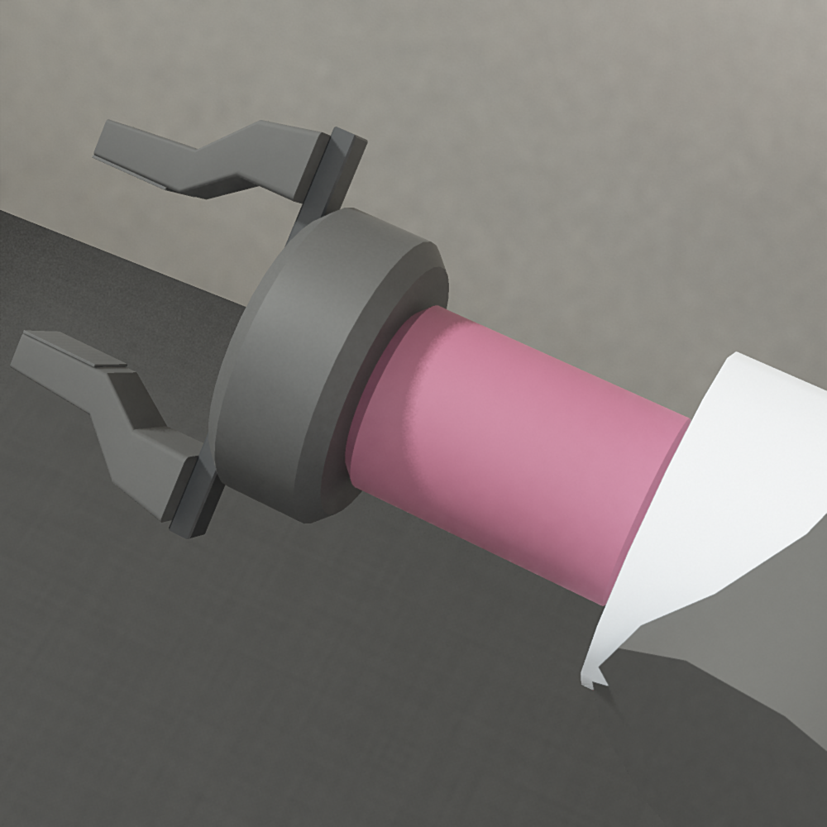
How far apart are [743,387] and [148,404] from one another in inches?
5.83

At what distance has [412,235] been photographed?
0.390 meters

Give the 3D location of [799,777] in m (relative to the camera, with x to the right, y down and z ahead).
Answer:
(0.073, 0.069, 0.318)

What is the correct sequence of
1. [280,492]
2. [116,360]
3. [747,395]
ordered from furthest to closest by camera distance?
[116,360]
[280,492]
[747,395]

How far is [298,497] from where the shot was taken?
1.241 feet

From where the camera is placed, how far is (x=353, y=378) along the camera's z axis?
365 millimetres

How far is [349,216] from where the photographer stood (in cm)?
38.6

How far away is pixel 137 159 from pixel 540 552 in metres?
0.133

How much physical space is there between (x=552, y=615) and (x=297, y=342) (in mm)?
249

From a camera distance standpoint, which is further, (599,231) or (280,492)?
(599,231)

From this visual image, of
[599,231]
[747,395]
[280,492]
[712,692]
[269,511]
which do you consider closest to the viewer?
[712,692]

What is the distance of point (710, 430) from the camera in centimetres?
34.6

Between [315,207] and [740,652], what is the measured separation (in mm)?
146

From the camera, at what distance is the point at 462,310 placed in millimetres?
587

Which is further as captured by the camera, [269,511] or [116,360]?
[269,511]

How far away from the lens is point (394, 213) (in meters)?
0.558

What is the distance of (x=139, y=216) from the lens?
2.091 feet

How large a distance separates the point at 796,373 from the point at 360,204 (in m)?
0.153

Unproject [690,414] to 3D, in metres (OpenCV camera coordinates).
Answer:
(0.094, 0.000, 0.575)

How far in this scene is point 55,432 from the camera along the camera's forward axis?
0.630 metres

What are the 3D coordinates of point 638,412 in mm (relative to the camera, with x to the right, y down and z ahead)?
(49, 0, 371)

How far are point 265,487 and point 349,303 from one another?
0.048 meters

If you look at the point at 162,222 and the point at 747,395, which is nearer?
the point at 747,395
